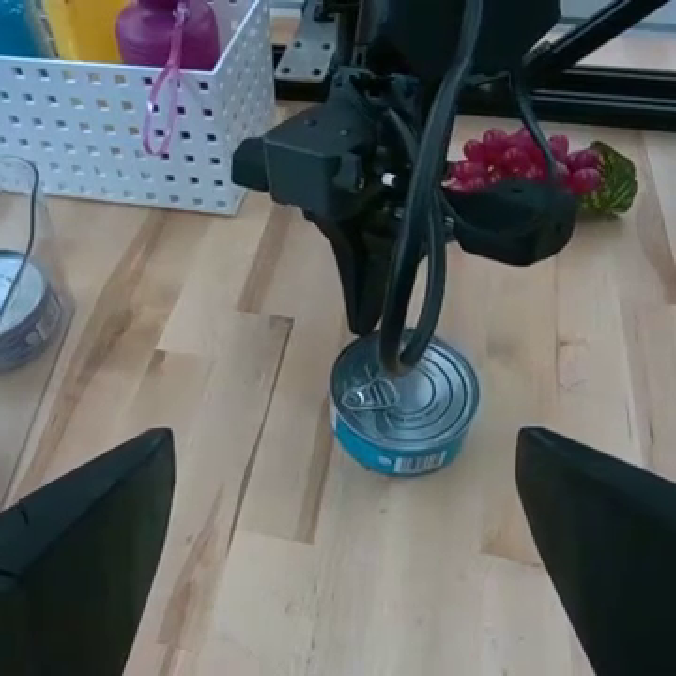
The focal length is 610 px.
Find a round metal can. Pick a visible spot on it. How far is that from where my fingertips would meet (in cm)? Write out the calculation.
Where the fingertips would meet: at (351, 450), depth ~ 11.0 cm
Round metal can: at (399, 414), depth ~ 33.6 cm
Ahead = object depth - fingertip depth = 33.6 - 11.0 = 22.6 cm
Right of the fingertips ~ 4.7 cm
Down from the fingertips ~ 2.0 cm
Straight-line distance = sqrt(ahead**2 + right**2 + down**2) = sqrt(22.6**2 + 4.7**2 + 2.0**2) = 23.2 cm
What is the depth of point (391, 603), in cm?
30.5
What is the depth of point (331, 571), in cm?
31.6
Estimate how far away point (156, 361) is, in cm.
40.7
